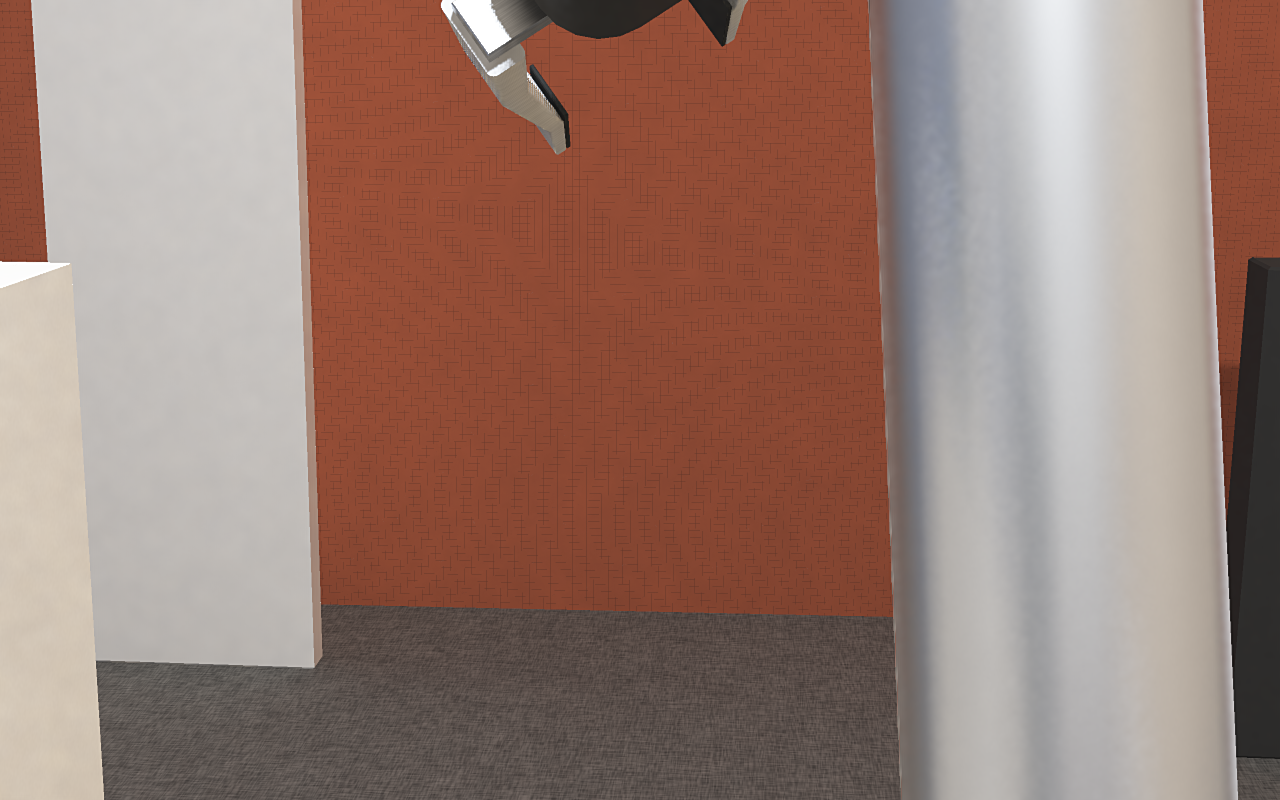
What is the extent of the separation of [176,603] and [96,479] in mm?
229

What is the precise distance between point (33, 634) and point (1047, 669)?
0.155 m

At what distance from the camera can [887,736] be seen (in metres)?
2.554

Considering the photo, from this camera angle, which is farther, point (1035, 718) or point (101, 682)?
point (101, 682)

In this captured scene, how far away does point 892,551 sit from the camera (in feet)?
0.919

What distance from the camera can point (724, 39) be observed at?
59.6 centimetres

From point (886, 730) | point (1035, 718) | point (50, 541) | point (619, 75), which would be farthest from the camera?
point (619, 75)

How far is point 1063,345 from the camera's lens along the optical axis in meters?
0.257

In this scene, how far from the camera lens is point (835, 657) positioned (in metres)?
2.863

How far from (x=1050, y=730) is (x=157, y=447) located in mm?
2599

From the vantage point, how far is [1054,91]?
25.7 cm

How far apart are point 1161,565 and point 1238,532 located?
2.328 metres

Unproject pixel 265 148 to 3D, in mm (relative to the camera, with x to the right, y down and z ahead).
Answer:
(-551, -370, 2619)

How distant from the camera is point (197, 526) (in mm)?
2753

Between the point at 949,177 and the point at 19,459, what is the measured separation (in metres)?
0.147

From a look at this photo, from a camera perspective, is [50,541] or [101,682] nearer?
[50,541]

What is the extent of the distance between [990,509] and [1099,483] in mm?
16

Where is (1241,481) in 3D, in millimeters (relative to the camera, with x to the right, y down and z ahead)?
(827, 112, 2447)

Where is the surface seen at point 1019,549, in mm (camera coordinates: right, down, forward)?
(55, 22, 259)

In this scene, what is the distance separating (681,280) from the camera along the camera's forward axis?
9.671 feet

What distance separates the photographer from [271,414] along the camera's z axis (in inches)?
106.54

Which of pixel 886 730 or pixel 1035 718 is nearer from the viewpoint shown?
pixel 1035 718

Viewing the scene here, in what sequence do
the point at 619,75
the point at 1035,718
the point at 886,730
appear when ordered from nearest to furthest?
the point at 1035,718 < the point at 886,730 < the point at 619,75
